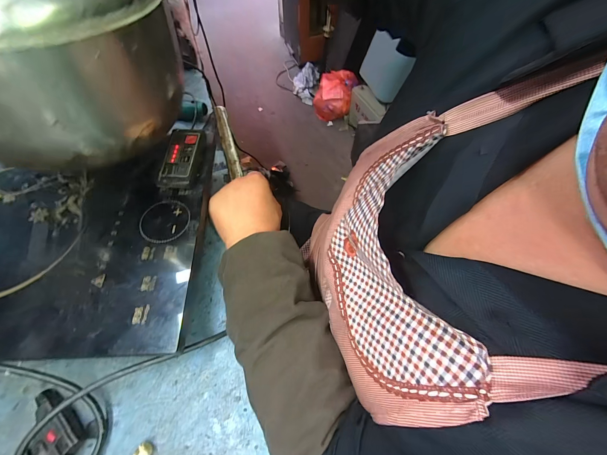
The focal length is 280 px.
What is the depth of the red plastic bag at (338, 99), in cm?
163.1
